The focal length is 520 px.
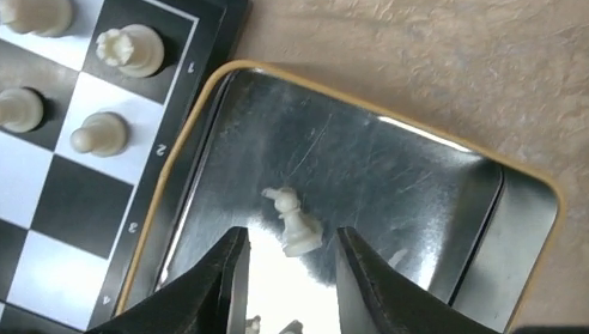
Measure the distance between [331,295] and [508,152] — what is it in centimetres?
9.0

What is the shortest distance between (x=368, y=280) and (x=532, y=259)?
88mm

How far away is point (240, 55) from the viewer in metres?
0.199

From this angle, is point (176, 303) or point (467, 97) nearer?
point (176, 303)

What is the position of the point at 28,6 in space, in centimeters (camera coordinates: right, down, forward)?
(-8.3, -5.0, 16.3)

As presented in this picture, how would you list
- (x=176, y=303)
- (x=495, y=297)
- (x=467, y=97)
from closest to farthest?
1. (x=176, y=303)
2. (x=495, y=297)
3. (x=467, y=97)

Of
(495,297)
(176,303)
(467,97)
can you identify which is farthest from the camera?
(467,97)

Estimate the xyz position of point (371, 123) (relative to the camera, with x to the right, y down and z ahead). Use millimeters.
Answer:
(29, -16, 200)

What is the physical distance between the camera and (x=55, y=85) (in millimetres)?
185

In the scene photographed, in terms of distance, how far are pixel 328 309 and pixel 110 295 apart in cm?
8.6

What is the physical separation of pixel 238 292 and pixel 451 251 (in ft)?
0.391

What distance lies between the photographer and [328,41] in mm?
198

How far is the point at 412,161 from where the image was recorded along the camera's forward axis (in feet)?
0.661

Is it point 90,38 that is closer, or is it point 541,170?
point 90,38

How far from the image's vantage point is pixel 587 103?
201 mm

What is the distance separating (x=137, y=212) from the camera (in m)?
0.193

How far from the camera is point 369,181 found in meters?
0.203

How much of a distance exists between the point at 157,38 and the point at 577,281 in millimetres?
190

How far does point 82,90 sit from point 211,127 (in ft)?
0.156

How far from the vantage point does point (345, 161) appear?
202 millimetres

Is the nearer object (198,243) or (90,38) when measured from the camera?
(90,38)

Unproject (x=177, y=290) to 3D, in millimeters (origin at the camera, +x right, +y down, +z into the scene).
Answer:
(-22, 23, 96)

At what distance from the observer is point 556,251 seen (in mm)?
210
